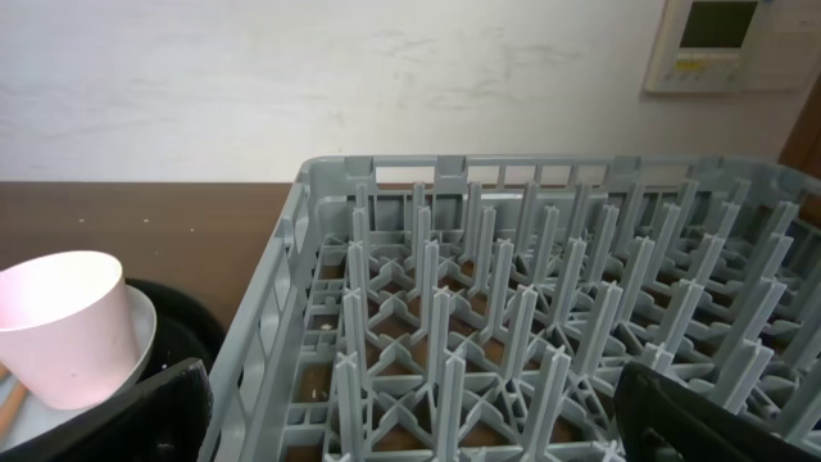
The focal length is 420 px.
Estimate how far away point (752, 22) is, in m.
0.51
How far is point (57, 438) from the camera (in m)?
0.06
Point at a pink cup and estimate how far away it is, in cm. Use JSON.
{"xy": [64, 321], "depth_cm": 23.2}
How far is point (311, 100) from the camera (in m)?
0.57
